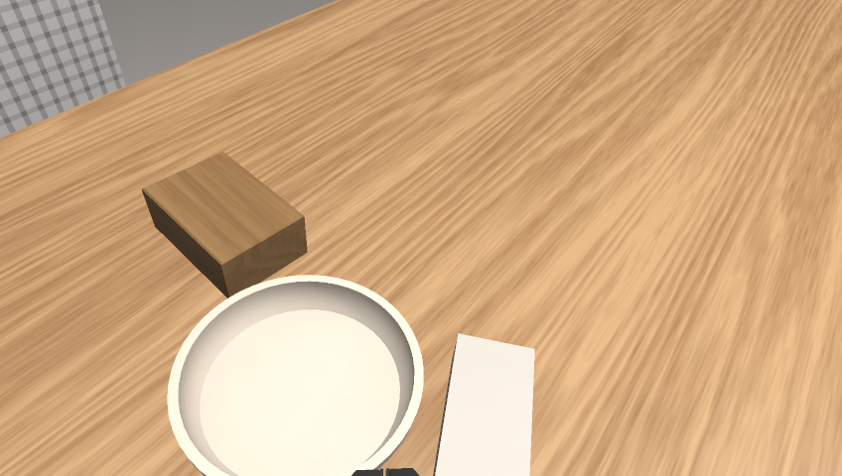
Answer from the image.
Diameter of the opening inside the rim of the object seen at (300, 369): 0.08 m
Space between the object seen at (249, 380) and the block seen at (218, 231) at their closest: 0.01 m
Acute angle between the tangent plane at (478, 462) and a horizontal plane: 0 degrees
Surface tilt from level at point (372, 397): 0 degrees
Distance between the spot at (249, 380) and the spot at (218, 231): 0.06 m
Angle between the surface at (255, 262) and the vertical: 0 degrees
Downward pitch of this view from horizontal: 46 degrees
